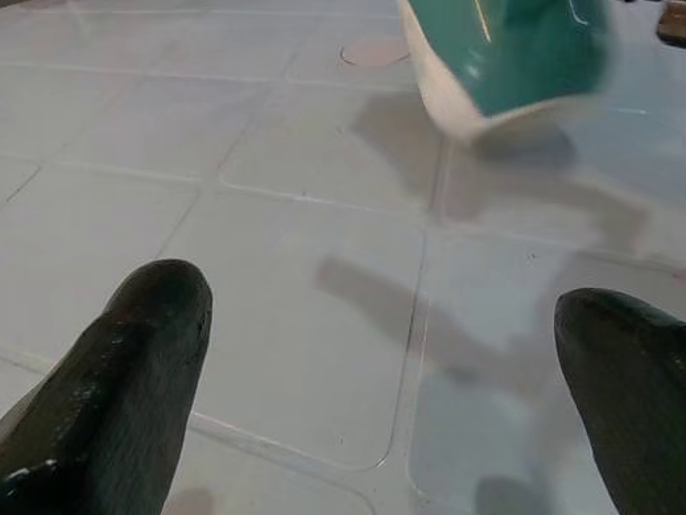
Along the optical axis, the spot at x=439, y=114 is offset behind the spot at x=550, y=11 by 4.1 centimeters.
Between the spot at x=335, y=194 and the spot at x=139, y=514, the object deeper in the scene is the spot at x=335, y=194.
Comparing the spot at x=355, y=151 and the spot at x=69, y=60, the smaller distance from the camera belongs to the spot at x=355, y=151.
